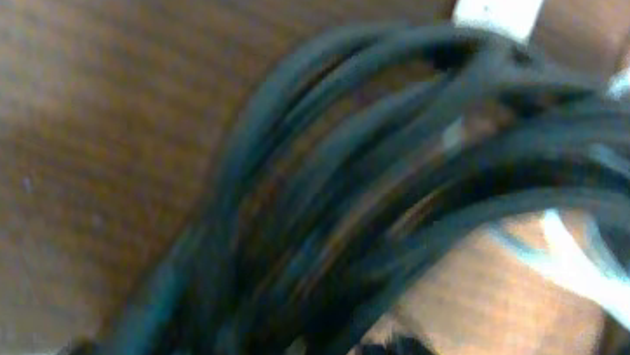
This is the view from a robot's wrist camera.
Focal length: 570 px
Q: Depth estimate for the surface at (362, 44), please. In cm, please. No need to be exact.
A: about 11 cm
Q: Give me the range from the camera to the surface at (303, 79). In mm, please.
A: about 103 mm
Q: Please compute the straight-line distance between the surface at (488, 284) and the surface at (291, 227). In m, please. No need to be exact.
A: about 0.06 m
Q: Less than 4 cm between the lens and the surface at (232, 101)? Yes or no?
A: no
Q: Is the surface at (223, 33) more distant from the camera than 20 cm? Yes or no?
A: no
